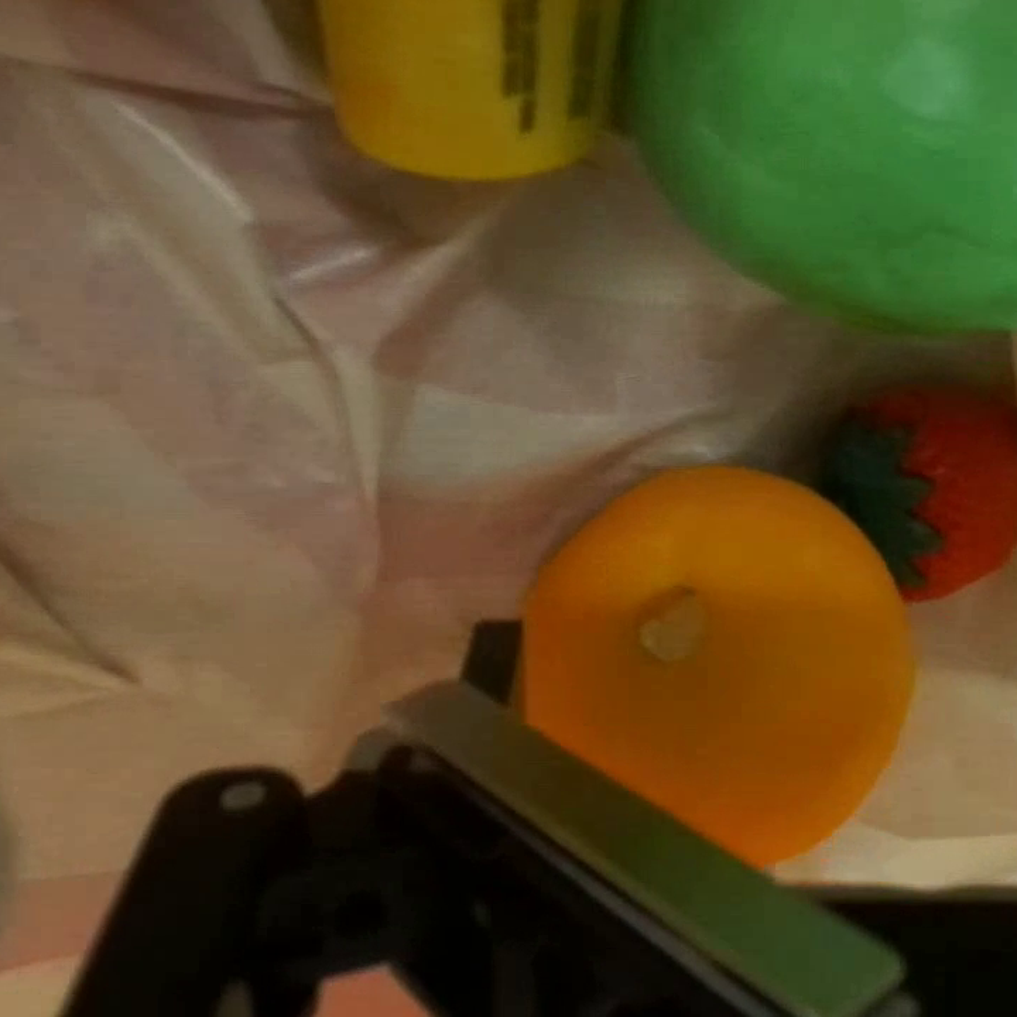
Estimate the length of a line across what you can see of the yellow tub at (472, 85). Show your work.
Actual span ~ 3.5 cm
Opposite edges: (329, 91), (612, 91)
Span in the image = 612 - 329 = 283 px
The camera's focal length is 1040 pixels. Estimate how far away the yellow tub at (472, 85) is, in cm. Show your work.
Depth = focal length * actual span / span in the image = 1040 * 3.5 / 283 = 12.9 cm
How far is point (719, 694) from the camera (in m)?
0.178
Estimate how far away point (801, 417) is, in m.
0.208
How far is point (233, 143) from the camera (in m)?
0.147
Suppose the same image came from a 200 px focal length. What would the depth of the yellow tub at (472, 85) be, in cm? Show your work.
Depth = focal length * actual span / span in the image = 200 * 3.5 / 283 = 2.5 cm
